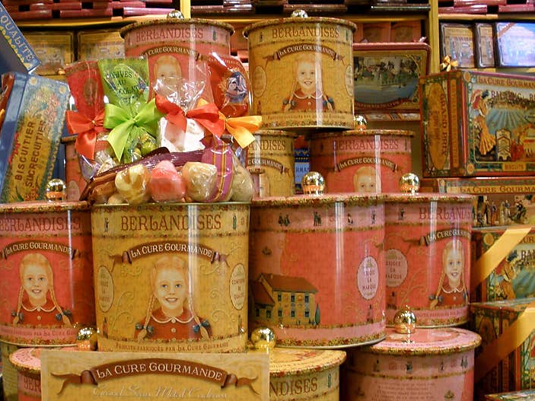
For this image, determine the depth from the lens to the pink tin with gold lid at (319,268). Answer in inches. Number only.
54.0
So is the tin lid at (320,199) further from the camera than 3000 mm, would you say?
no
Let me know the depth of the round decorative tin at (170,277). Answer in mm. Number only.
1249
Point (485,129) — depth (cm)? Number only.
179.3
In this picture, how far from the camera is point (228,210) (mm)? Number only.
1267
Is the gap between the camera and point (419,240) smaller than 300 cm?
yes
